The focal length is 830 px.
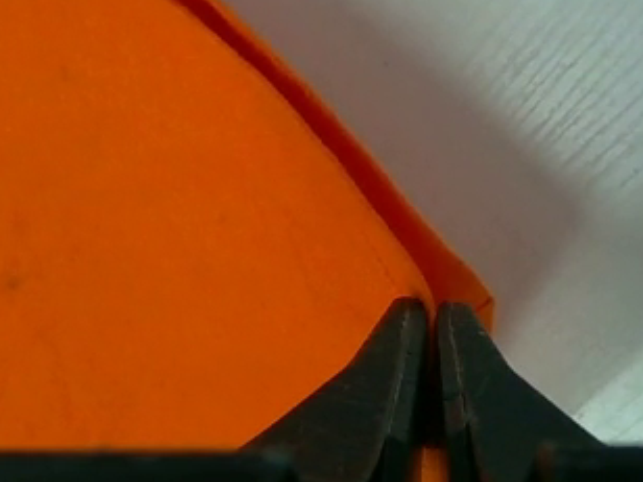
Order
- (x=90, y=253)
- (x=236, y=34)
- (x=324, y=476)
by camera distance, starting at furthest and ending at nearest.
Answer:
(x=90, y=253) > (x=236, y=34) > (x=324, y=476)

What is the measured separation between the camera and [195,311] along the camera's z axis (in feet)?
0.850

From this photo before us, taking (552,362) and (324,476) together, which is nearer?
(324,476)

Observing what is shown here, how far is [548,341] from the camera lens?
0.699 ft

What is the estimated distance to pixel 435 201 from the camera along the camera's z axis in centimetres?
22.1

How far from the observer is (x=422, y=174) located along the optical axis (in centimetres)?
22.1

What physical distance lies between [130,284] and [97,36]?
0.253 feet

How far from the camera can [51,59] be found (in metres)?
0.267

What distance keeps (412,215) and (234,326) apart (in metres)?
0.068

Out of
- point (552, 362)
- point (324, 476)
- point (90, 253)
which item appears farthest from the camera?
point (90, 253)

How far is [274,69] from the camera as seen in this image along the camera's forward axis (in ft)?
0.766

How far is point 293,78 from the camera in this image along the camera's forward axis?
0.759 ft

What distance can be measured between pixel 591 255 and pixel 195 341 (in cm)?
12.4

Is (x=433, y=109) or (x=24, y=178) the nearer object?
(x=433, y=109)

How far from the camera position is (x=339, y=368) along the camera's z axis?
240 millimetres

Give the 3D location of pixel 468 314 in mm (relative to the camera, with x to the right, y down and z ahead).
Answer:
(24, 12, 132)

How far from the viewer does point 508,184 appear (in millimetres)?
210

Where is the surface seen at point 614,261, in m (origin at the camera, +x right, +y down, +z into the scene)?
(0.074, 0.005, 0.201)

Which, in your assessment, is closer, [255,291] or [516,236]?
[516,236]

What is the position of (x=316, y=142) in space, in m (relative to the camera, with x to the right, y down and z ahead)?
(-0.001, -0.027, 0.231)

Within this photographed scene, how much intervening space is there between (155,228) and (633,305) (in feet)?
0.469

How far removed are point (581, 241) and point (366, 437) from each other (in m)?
0.136

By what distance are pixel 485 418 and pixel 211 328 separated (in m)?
0.177
